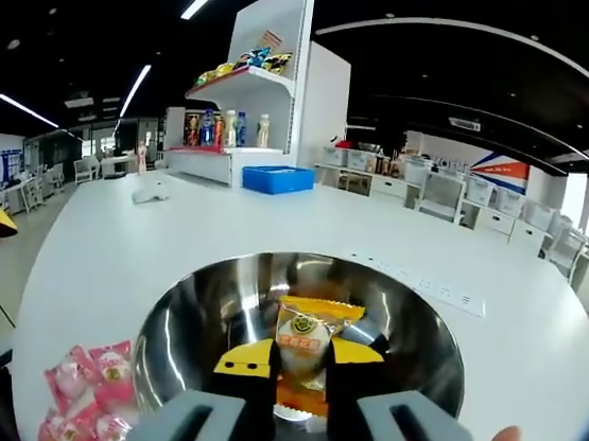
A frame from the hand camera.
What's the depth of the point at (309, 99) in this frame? The camera is 255 cm from the point at (309, 99).
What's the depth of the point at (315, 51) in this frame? The camera is 238 cm from the point at (315, 51).
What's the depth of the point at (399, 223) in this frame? The camera is 65 cm from the point at (399, 223).
